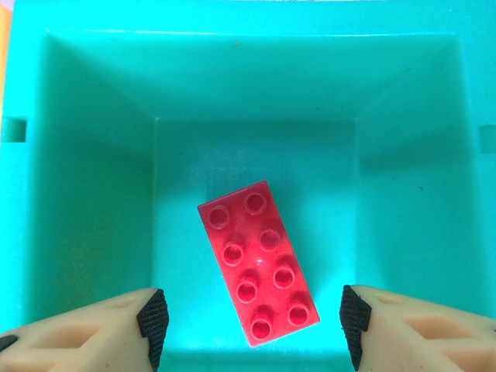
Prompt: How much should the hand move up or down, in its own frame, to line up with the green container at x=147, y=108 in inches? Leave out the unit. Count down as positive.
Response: -1.7

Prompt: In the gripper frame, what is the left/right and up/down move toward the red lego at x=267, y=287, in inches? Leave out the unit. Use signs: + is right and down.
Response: 0.3, 0.9

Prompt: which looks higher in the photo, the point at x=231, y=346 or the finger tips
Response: the finger tips

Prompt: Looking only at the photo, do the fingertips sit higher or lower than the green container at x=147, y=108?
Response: lower

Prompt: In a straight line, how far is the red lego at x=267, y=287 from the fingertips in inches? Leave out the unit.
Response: 1.5

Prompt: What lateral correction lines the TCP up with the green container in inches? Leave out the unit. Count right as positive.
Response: -2.0

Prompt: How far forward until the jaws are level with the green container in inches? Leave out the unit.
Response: 3.1

